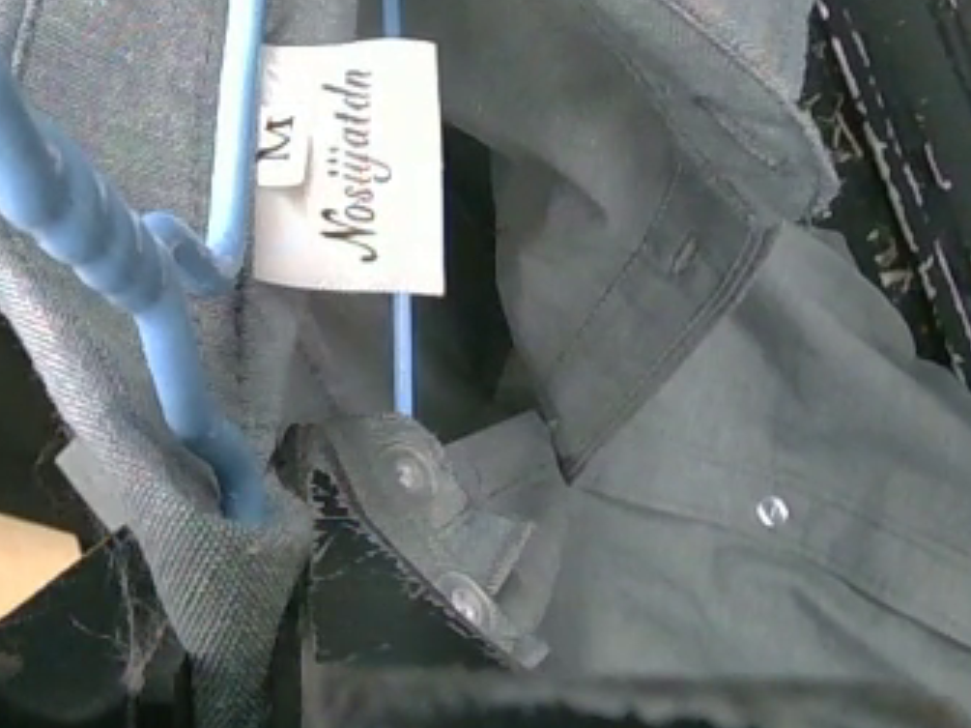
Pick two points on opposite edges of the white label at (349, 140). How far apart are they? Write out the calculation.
Physical size ≈ 3.0 cm
Edges: (349, 44), (349, 291)
Size in the image = 291 - 44 = 247 px
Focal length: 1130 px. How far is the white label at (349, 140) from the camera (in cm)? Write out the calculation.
Depth = focal length * physical size / size in the image = 1130 * 3.0 / 247 = 13.7 cm
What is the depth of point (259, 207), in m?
0.130
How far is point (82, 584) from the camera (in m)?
0.092
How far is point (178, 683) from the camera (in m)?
0.069
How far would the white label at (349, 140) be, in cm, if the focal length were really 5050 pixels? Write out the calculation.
Depth = focal length * physical size / size in the image = 5050 * 3.0 / 247 = 61.3 cm
